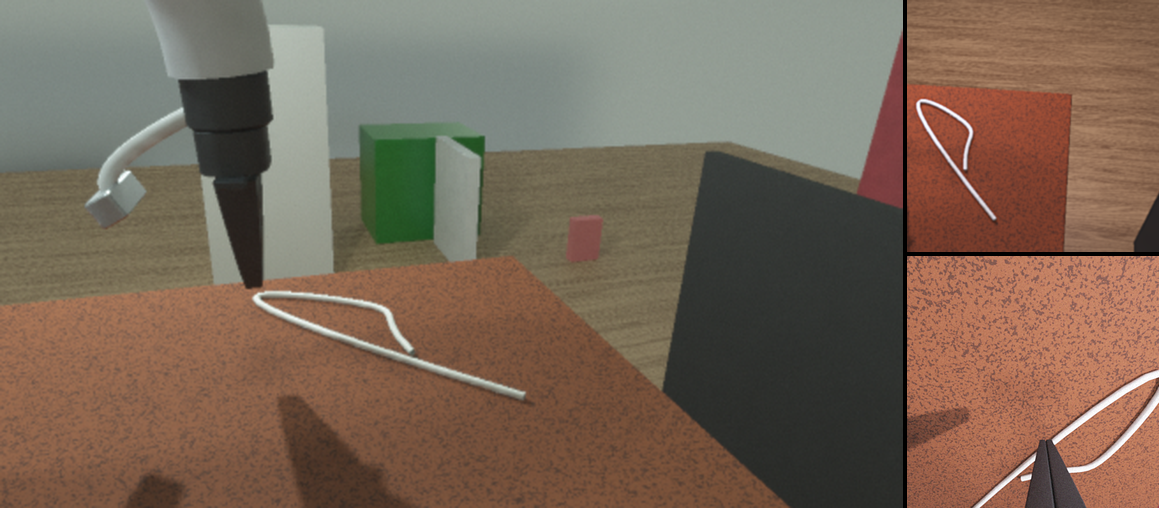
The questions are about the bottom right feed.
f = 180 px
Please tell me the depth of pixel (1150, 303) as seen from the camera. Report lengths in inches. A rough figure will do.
5 inches

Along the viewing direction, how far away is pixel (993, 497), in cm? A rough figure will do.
26 centimetres

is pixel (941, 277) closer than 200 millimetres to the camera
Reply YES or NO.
YES

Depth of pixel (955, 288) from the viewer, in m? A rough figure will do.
0.12 metres

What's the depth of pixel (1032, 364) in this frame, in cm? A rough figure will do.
16 centimetres

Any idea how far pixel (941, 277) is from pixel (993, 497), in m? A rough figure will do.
0.28 metres

